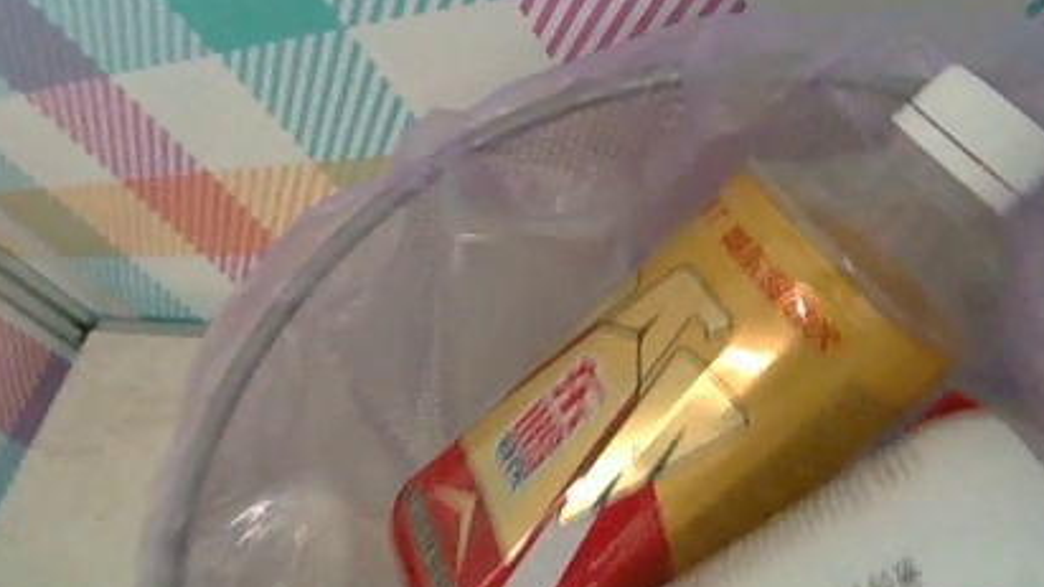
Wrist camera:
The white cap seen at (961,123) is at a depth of 20.9 cm.
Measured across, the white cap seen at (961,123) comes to 1.7 cm.
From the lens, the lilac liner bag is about 32.9 cm away.
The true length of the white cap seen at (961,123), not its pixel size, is 3.1 cm.
